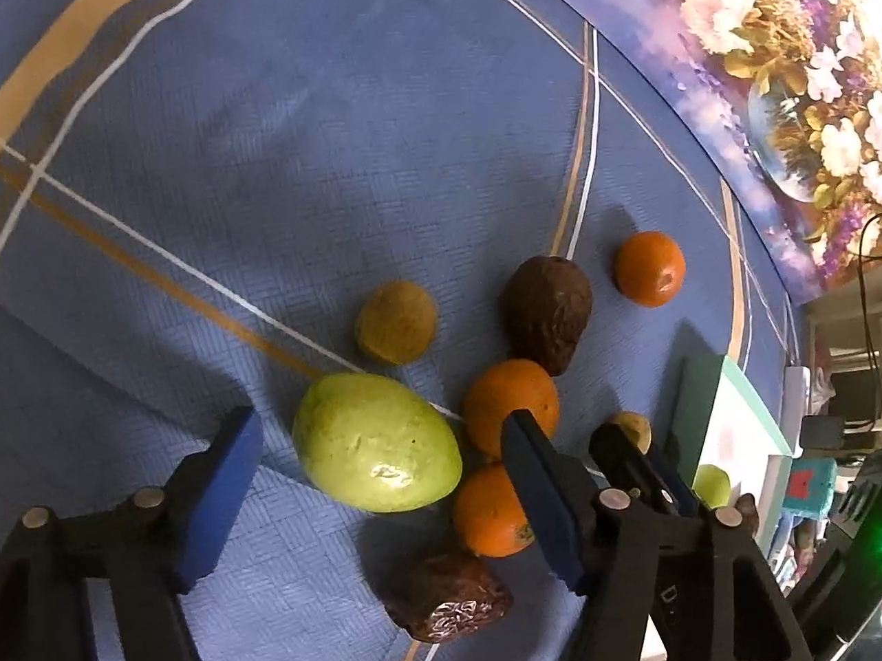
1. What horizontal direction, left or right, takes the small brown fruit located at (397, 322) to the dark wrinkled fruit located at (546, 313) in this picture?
right
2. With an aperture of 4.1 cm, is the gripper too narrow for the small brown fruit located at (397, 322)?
no
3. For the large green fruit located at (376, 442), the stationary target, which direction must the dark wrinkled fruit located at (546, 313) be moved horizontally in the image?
left
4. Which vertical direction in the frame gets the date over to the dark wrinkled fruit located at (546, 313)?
up
